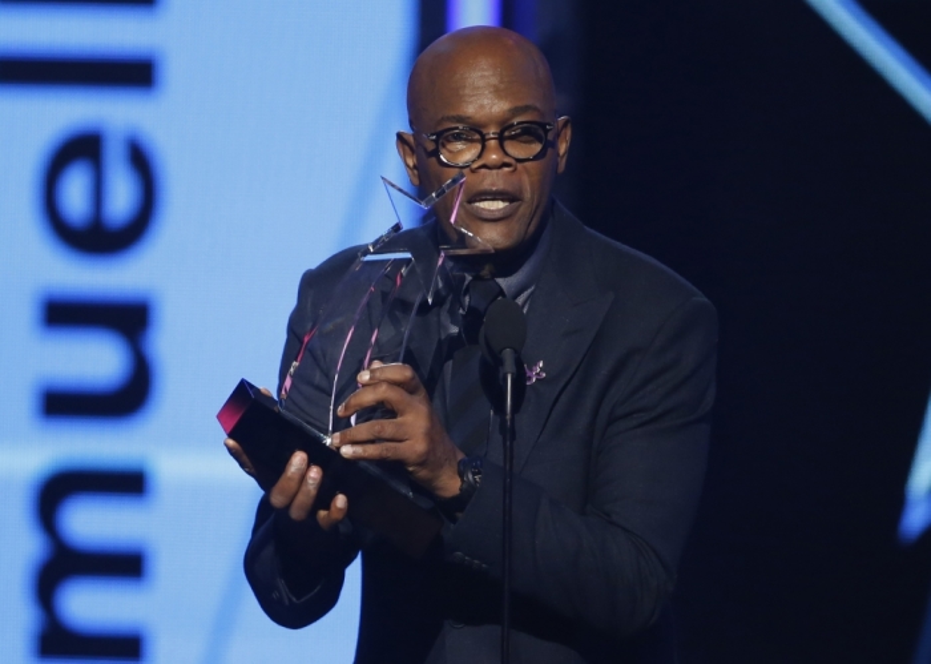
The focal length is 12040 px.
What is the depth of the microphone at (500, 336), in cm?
1091.2
